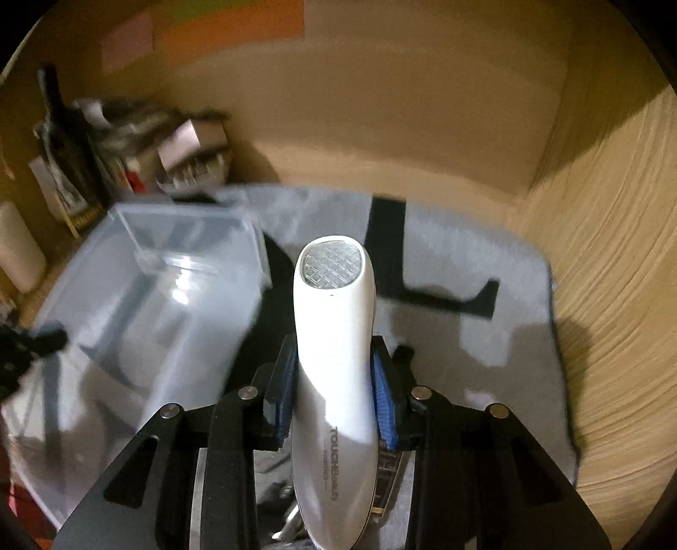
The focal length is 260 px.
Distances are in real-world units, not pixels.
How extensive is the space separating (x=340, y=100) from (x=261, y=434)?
1.074 ft

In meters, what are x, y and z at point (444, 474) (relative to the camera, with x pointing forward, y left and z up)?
(0.047, -0.028, -0.048)

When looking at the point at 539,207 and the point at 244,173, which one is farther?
the point at 244,173

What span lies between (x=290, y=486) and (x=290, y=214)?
26.1cm

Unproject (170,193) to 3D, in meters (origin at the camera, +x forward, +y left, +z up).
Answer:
(0.278, 0.210, 0.113)

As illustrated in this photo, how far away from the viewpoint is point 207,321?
0.653ft

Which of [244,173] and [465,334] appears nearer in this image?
[465,334]

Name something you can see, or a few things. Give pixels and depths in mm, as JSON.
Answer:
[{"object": "box", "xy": [140, 305], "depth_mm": 204}]

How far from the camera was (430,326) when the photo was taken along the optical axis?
0.668ft

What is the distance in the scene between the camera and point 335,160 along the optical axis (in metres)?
0.323

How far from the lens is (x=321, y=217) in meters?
0.284

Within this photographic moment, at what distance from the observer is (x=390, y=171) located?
317 mm

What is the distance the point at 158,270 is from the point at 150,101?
0.304 metres

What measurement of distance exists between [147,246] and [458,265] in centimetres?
32.3

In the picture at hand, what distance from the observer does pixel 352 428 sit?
0.083 m

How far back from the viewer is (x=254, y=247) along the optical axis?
7.43 inches

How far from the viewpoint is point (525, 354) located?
18.0 cm

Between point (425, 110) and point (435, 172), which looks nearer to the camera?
point (425, 110)
